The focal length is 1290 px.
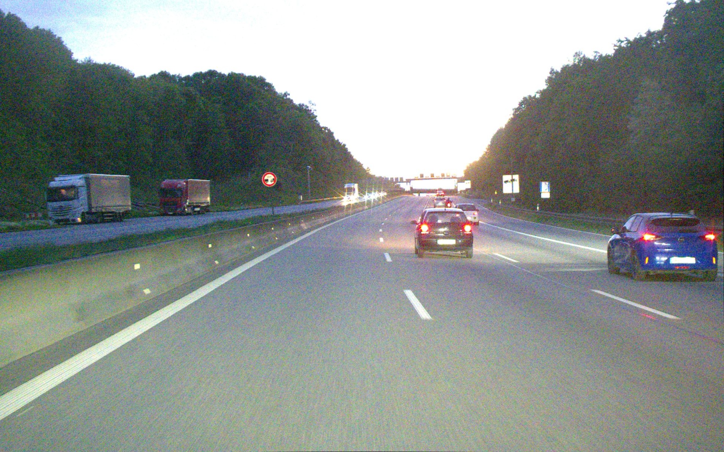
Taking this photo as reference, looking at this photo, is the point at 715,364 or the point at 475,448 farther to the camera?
the point at 715,364

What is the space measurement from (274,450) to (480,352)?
5830 millimetres

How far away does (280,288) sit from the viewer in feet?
79.1

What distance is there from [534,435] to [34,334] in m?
6.25

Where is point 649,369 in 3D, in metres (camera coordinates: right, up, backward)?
(2.78, -1.41, -12.36)

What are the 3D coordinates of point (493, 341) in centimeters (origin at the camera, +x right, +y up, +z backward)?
(152, -136, -1469)

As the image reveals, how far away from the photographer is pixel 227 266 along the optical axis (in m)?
30.8

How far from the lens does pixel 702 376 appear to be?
39.0 ft

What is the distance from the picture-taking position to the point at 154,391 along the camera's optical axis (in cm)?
1065

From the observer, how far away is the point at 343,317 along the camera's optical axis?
17.8 meters

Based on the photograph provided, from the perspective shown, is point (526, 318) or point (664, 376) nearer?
point (664, 376)

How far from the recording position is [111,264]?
17.7m

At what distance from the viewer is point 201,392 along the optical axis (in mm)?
10615

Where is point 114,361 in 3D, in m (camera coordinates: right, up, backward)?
(-2.38, -1.36, -12.59)

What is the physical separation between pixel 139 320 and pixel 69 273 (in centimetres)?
196

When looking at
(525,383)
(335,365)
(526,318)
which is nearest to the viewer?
(525,383)

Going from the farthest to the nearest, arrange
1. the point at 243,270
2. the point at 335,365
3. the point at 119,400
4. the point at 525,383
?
the point at 243,270
the point at 335,365
the point at 525,383
the point at 119,400

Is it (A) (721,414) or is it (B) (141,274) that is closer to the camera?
(A) (721,414)

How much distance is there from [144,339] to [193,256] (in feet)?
37.6

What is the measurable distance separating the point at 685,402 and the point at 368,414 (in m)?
2.58

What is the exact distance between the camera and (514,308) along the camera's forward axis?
1947cm

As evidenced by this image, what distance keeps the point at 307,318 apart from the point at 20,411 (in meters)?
8.29

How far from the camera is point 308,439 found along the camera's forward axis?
8.49m
